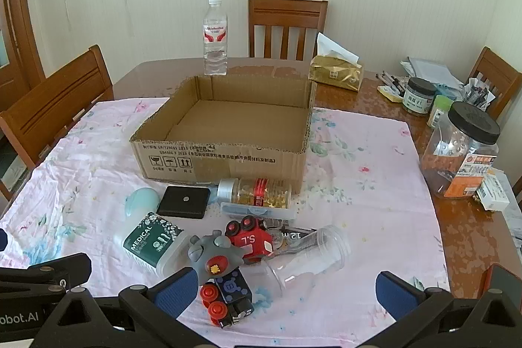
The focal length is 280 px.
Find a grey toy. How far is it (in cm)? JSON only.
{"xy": [213, 255], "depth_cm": 25.1}
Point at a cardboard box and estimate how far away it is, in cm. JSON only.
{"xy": [229, 126], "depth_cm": 47.9}
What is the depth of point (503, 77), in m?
0.921
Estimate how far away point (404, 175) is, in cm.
44.0
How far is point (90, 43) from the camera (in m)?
1.197
